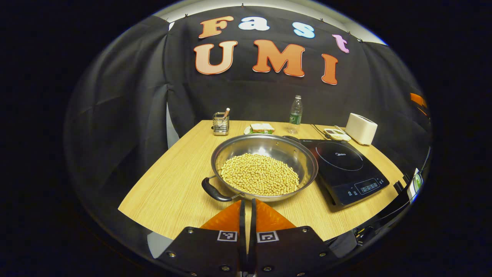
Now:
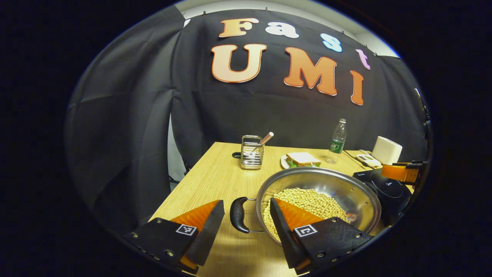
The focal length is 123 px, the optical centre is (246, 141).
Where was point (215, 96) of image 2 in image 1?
[199, 86]
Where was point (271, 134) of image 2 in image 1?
[228, 109]
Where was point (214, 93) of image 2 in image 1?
[199, 83]
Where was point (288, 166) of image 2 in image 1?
[248, 133]
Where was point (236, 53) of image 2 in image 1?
[213, 50]
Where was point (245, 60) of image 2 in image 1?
[221, 55]
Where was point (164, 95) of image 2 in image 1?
[161, 89]
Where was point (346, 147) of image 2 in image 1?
[319, 122]
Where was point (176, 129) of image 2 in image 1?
[172, 114]
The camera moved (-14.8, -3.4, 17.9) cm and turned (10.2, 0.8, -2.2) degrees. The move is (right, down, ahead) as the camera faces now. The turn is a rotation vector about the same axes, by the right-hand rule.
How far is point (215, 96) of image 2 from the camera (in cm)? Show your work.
In image 1: (199, 86)
Lens distortion: too large to triangulate
Depth ≈ 60.6 cm
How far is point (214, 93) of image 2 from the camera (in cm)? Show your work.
In image 1: (199, 83)
Lens distortion: too large to triangulate
Depth ≈ 60.0 cm
